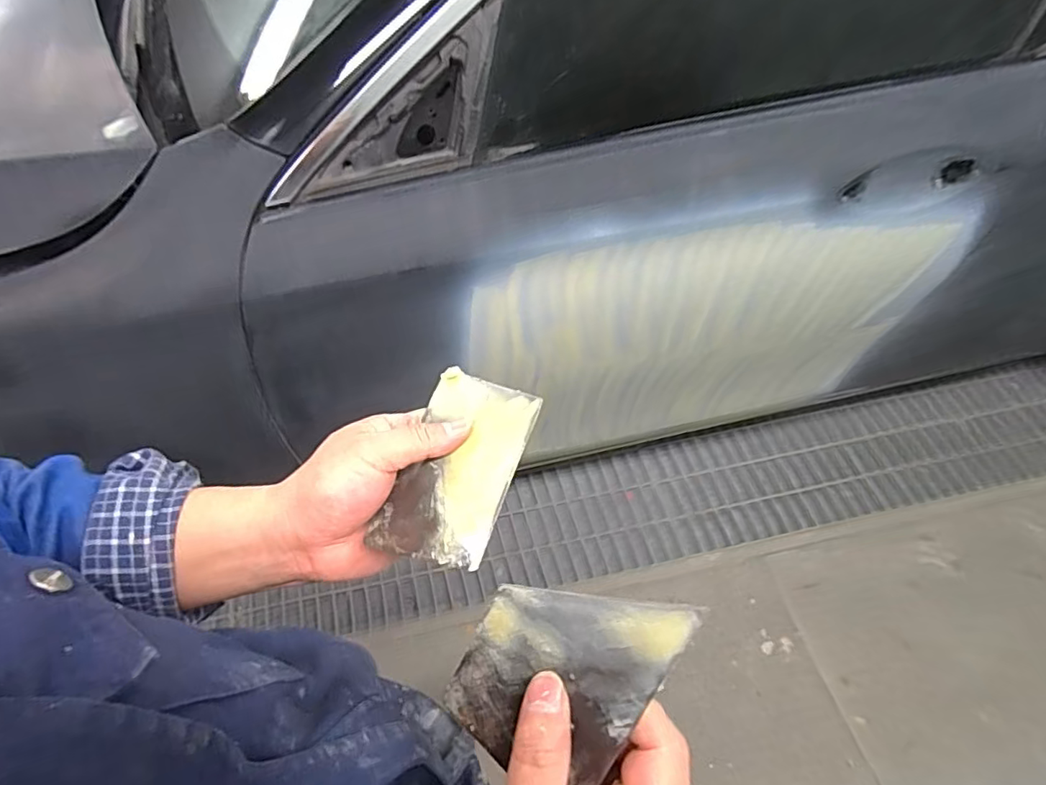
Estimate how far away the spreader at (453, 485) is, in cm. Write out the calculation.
Edges: (487, 380), (417, 558)
True size ≈ 10.6 cm
Apparent size = √((487 − 417)² + (558 − 380)²) = 191 px
Focal length ≈ 570 px
Depth = focal length × true size ÷ apparent size = 570 × 10.6 ÷ 191 = 31.6 cm
